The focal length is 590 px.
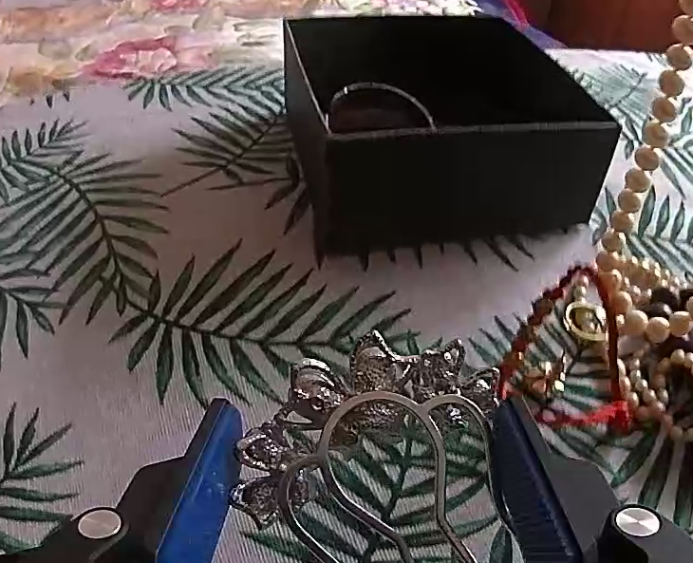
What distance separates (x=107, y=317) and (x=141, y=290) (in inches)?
0.71

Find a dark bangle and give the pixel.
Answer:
[376,107]

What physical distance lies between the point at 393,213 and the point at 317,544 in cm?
13.0

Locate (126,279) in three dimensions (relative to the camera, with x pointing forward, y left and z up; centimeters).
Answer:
(22.4, 8.9, 0.0)

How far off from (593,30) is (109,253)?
1.82 metres

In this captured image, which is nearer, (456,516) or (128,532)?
(128,532)

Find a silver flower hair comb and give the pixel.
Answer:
[365,425]

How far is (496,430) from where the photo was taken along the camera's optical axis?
0.11 meters

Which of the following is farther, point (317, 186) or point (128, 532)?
point (317, 186)

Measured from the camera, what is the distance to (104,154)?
28.6 centimetres

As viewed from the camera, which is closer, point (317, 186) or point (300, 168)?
point (317, 186)

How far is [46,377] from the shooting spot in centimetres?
18.8

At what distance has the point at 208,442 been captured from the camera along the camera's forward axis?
102mm

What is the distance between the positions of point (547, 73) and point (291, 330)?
0.592 ft

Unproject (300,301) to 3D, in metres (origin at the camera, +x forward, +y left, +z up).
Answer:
(0.221, 0.017, -0.008)

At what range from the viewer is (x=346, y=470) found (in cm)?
17.3

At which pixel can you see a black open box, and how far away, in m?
(447, 136), 0.205 m

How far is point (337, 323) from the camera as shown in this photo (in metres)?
0.21

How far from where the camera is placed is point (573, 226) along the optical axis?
0.26m

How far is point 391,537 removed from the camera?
15.7 centimetres
